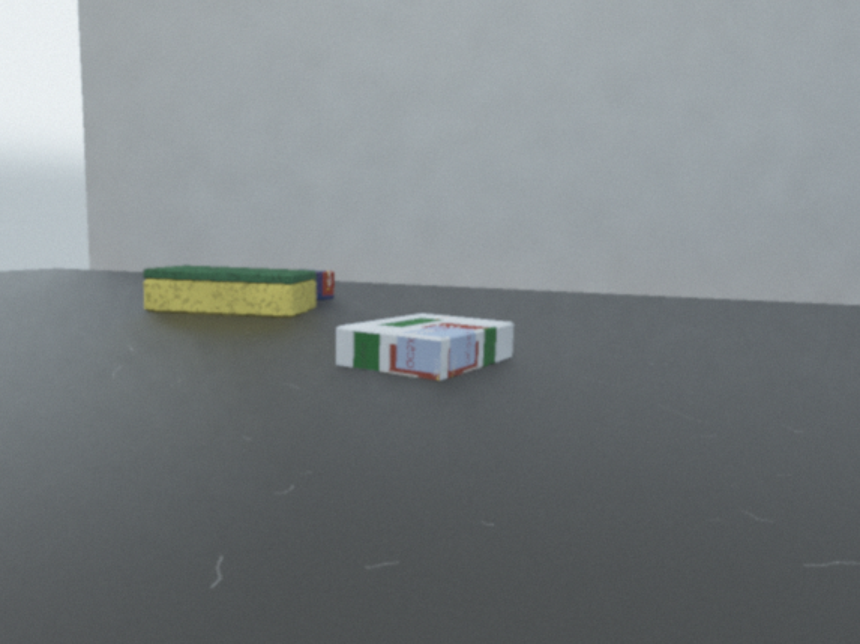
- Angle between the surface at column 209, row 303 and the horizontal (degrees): 89
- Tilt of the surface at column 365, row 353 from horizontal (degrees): 90
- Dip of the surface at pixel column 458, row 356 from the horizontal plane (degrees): 90
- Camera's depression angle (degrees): 7
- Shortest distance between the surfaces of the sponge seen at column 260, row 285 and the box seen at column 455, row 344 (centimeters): 11.3
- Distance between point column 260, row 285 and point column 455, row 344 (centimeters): 18.4
